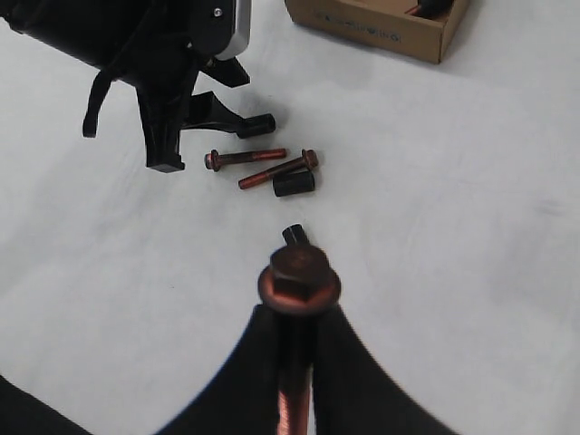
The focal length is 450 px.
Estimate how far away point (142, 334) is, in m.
0.38
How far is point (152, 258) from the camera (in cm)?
39.8
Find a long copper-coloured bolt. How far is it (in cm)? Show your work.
Position in the image: (309, 160)
Edges: (246, 177), (316, 157)
Size in the image = √((316 − 246)² + (177 − 157)²) = 73 px
Actual size ≈ 6.5 cm
Distance from the camera = focal length × actual size / size in the image = 450 × 6.5 / 73 = 40.1 cm
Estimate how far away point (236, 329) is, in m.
0.36
